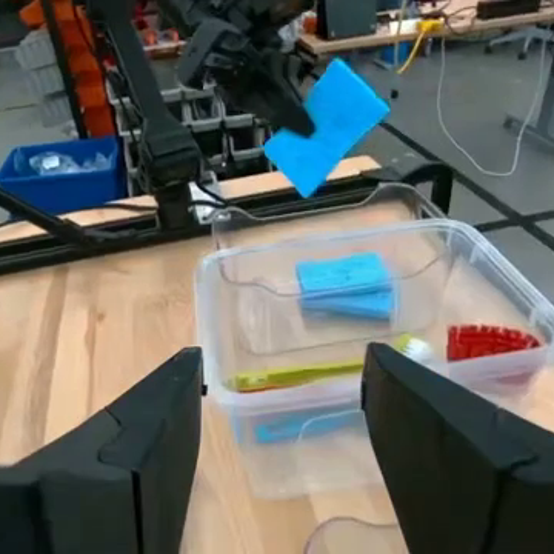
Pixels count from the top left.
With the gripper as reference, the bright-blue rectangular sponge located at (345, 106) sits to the right.
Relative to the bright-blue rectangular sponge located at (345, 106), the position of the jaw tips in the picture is lower.
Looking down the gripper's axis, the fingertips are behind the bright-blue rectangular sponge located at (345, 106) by 13.7 in.
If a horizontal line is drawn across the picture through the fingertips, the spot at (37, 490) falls below it.
